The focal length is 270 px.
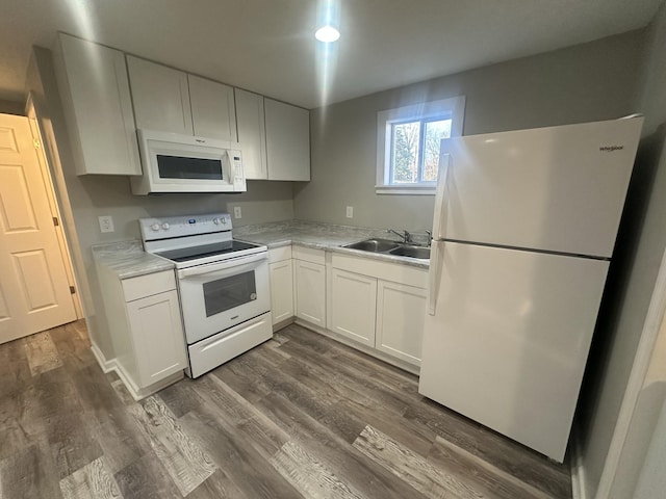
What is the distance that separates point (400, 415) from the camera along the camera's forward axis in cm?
172

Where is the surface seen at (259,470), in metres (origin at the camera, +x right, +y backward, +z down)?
(-0.38, -1.38, 1.13)

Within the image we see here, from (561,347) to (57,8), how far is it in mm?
2923

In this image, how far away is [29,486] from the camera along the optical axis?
1306 mm

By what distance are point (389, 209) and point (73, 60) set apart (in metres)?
2.41

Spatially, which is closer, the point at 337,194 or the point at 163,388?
the point at 163,388

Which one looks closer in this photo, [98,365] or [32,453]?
[32,453]

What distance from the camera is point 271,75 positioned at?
2.14 m

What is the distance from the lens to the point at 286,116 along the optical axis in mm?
2818

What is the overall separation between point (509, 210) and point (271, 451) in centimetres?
177

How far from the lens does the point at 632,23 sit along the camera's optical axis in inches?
57.2

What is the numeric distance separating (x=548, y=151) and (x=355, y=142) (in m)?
1.83

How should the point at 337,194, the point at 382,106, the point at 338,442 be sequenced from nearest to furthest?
the point at 338,442, the point at 382,106, the point at 337,194

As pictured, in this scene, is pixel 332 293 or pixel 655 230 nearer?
pixel 655 230

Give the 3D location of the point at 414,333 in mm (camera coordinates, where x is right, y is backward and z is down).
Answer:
(595, -1968, 610)

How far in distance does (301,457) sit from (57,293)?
3.04 m

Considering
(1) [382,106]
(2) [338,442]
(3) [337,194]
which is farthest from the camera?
(3) [337,194]

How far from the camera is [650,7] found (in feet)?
4.34

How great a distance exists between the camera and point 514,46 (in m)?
1.68

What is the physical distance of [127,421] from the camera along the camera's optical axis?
1657 millimetres

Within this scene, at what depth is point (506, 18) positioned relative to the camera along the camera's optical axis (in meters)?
1.41

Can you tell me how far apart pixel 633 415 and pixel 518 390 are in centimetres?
56

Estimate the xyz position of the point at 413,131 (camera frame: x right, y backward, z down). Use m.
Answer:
(0.73, -2.44, -1.07)
